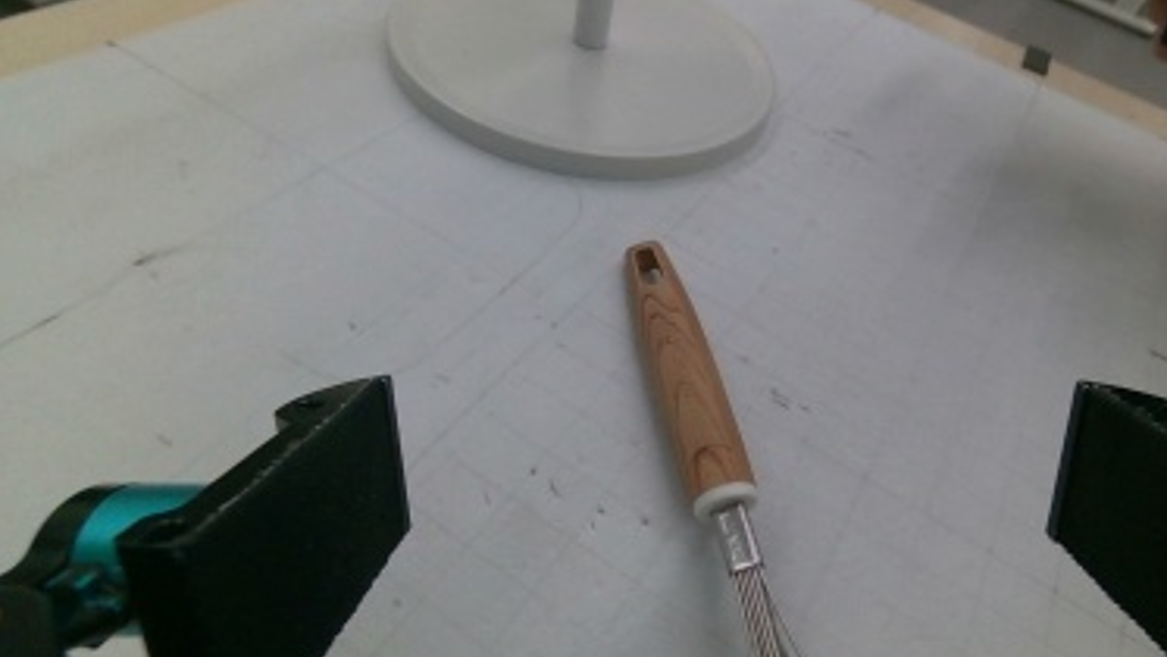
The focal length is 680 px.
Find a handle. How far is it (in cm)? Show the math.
Pixel: (686, 383)
Edge pixels: (654, 387), (714, 367)
Span in pixels = √((714 - 654)² + (387 - 367)²) = 63 px
Actual span ≈ 2.1 cm
Depth = focal length × actual span / span in pixels = 680 × 2.1 / 63 = 22.7 cm
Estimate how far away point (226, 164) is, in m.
0.274
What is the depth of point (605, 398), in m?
0.239
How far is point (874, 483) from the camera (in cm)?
24.0
